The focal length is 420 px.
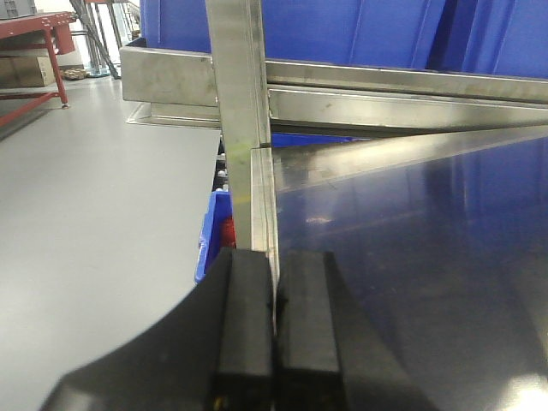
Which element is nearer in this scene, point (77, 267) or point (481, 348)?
point (481, 348)

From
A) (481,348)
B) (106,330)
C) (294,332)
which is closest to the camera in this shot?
(294,332)

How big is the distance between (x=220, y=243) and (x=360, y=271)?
2.350 feet

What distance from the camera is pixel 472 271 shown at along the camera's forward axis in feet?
1.04

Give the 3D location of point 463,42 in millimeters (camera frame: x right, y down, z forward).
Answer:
(291, -212, 630)

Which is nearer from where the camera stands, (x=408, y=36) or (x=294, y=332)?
(x=294, y=332)

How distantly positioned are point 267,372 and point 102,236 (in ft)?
5.69

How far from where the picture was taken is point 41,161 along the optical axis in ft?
7.94

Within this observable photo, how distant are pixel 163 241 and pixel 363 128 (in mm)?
1210

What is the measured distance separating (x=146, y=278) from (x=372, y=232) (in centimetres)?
120.7

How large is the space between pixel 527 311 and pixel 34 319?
1.37 metres

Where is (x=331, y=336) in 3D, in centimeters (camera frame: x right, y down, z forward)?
(1.3, 2.9, 8.1)

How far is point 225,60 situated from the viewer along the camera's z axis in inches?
19.71

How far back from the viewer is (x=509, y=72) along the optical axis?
24.02 inches

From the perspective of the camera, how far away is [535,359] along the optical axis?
0.794 ft

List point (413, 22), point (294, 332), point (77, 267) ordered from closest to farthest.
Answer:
point (294, 332) < point (413, 22) < point (77, 267)

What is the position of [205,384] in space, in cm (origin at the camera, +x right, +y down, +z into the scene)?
(-0.9, 3.0, 6.5)

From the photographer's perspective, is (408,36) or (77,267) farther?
(77,267)

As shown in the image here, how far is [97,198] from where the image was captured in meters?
1.97

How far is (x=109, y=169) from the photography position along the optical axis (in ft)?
7.39

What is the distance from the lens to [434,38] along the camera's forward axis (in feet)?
2.18

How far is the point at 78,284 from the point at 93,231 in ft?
1.08

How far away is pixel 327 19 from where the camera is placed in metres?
0.62
